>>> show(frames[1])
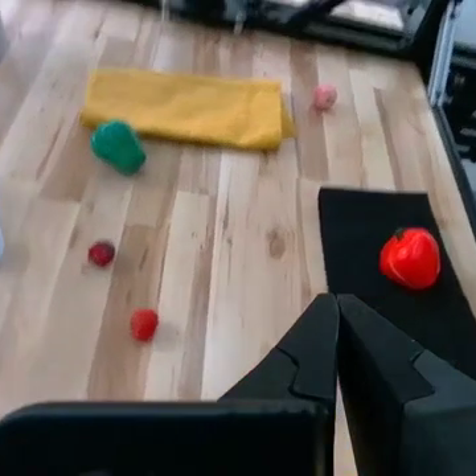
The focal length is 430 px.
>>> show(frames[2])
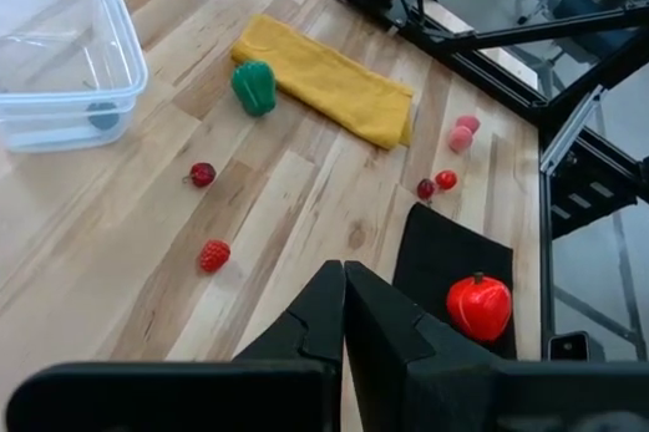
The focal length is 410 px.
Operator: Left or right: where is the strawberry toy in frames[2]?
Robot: left
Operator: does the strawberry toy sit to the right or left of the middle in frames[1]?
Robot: right
